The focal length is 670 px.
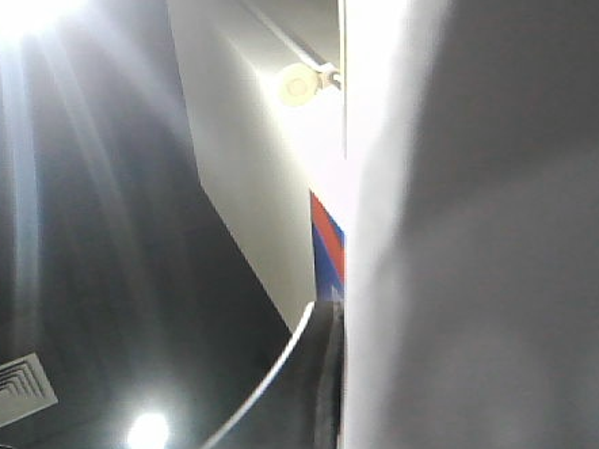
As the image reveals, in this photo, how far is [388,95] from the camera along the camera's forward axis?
7.9cm

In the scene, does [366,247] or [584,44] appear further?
[366,247]

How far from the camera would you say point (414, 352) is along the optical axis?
0.073 m

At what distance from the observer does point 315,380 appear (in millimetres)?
87

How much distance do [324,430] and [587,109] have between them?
45 mm

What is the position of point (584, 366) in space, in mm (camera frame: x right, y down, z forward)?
(27, 13, 64)

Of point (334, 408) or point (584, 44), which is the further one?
point (334, 408)

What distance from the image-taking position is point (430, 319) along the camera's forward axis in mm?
72

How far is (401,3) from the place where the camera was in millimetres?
77

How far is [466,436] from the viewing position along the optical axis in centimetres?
6.9

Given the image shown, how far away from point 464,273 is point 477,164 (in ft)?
0.037

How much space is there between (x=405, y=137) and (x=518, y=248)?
1.8 cm

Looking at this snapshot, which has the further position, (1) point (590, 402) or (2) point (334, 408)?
(2) point (334, 408)

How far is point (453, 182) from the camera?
2.77 inches

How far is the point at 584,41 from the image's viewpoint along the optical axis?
0.201 feet

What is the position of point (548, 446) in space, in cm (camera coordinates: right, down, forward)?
(2.3, 2.1, 6.4)

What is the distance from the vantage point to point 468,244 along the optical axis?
0.228ft

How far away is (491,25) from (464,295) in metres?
0.028

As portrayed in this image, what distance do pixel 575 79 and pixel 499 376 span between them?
30mm

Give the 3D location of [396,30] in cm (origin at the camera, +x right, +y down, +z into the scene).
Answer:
(1.1, -2.3, 7.8)
